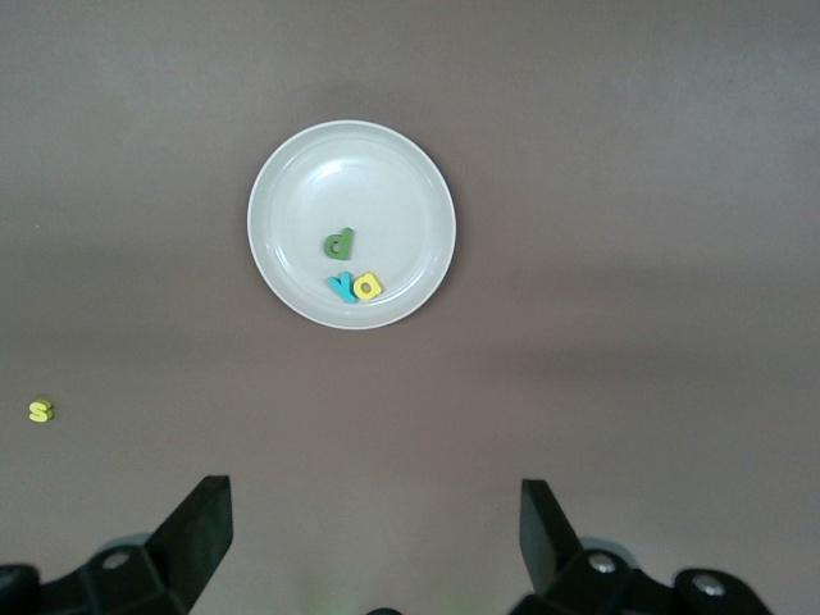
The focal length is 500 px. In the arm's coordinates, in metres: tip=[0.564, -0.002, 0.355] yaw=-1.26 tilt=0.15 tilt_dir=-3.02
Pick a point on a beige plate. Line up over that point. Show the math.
Beige plate: at (306, 191)
Going straight down, the gripper lands at: (408, 278)
Offset right in the picture ≈ -0.098 m
Offset up in the picture ≈ 0.086 m
Picture right, in the arm's axes = (cos(yaw), sin(yaw)) = (cos(-1.26), sin(-1.26)) = (0.306, -0.952)
Picture up, in the arm's axes = (-sin(yaw), cos(yaw)) = (0.952, 0.306)
Move = offset right × picture right + offset up × picture up = -0.098 × (0.306, -0.952) + 0.086 × (0.952, 0.306) = (0.052, 0.120) m
Goal = tip + move = (0.564, -0.002) + (0.052, 0.120) = (0.616, 0.118) m
Length of the move = √(0.052² + 0.120²) = 0.131 m
Lined up before moving (within 0.02 m)? 0.131 ≥ 0.02, so no
